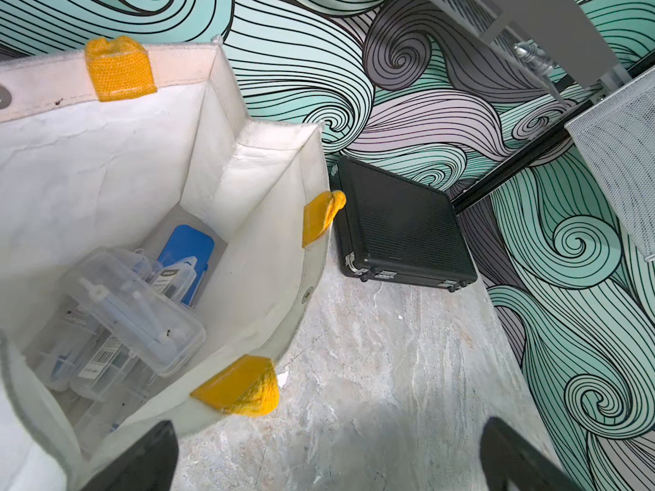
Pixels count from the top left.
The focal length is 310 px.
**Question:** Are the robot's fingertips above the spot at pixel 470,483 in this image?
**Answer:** Yes.

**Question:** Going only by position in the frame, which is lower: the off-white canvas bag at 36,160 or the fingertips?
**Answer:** The fingertips.

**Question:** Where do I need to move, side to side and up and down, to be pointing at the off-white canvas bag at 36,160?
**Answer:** 196 millimetres left and 46 millimetres up.

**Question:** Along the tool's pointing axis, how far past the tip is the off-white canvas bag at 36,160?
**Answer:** Around 149 millimetres.

